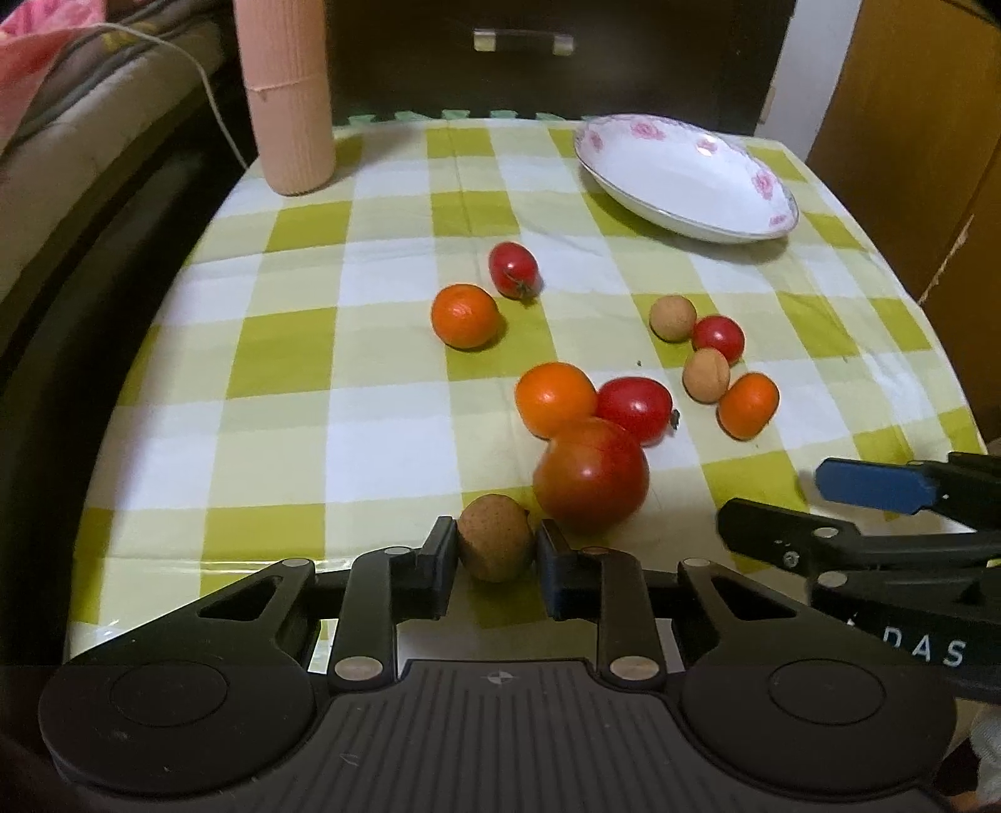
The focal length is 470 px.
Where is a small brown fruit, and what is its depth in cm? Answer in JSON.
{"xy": [496, 546], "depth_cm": 14.2}
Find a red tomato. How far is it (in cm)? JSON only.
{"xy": [635, 410], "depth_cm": 19.4}
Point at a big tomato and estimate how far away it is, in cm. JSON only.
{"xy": [590, 473], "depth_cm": 16.0}
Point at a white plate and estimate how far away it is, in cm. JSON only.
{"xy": [682, 179], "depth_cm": 33.3}
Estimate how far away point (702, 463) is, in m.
0.21
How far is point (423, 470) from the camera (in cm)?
19.4
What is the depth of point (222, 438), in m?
0.19
